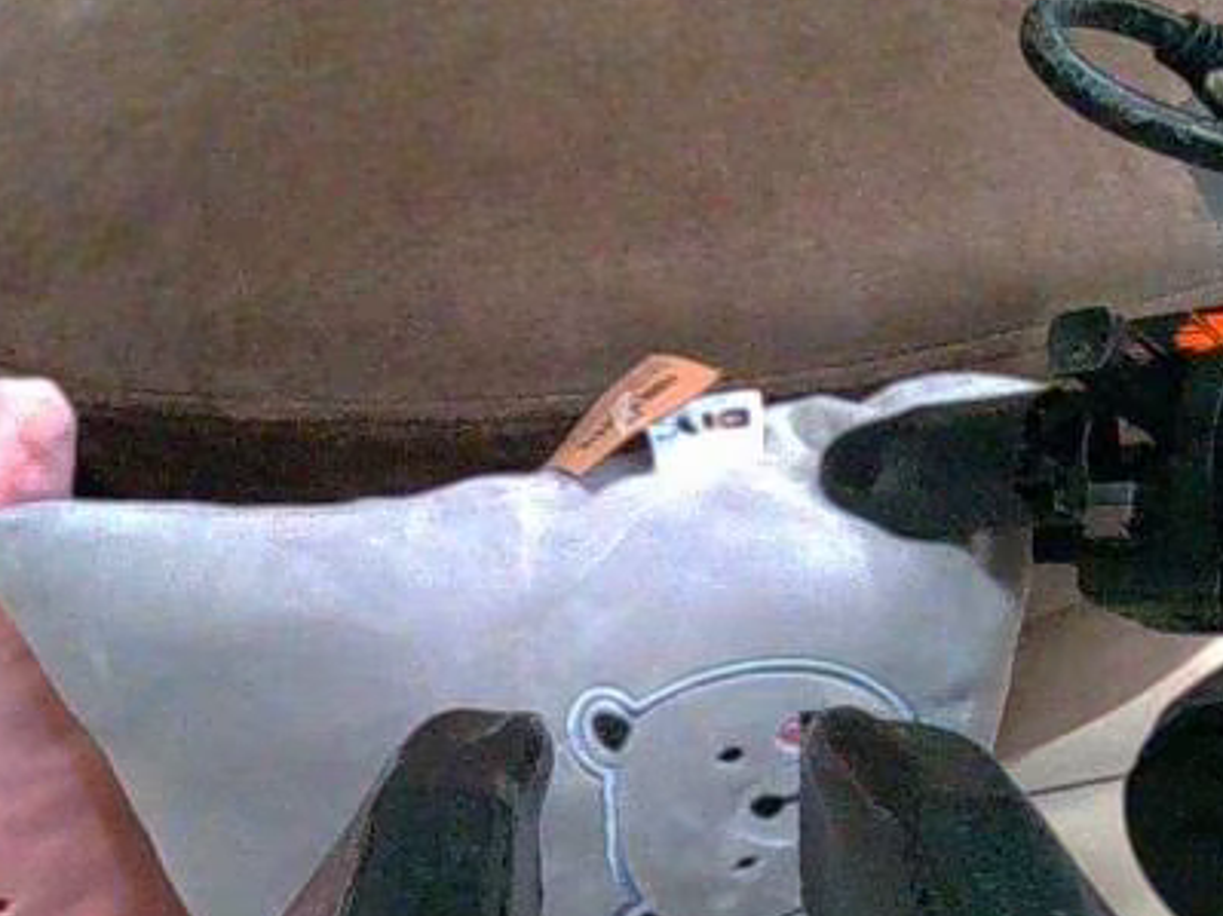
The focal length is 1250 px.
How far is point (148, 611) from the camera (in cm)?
29.9
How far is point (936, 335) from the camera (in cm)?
34.7
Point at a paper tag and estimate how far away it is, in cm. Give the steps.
Location: (660, 384)
Edges: (549, 461), (694, 363)
Apparent size = √((694 - 549)² + (461 - 363)²) = 175 px
Real size ≈ 4.5 cm
Depth = focal length · real size / apparent size = 1250 · 4.5 / 175 = 32.1 cm
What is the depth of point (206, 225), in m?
0.35
